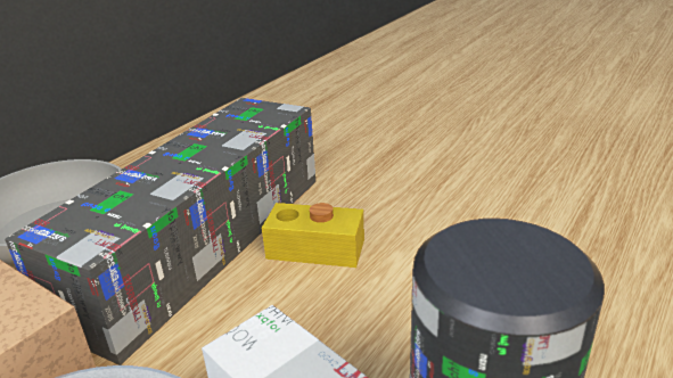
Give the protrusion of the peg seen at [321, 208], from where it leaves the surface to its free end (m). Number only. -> 0.006
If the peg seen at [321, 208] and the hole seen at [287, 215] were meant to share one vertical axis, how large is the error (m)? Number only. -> 0.025
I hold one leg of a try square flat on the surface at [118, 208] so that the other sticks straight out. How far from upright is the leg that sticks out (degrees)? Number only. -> 0
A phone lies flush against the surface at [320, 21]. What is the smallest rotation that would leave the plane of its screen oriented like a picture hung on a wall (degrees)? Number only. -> 0
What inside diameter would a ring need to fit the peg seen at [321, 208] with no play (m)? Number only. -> 0.017
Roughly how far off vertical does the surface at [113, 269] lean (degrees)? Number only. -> 0
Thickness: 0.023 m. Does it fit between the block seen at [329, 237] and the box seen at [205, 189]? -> No
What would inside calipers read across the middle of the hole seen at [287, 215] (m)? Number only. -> 0.017
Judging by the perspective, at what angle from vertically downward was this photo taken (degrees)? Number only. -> 60
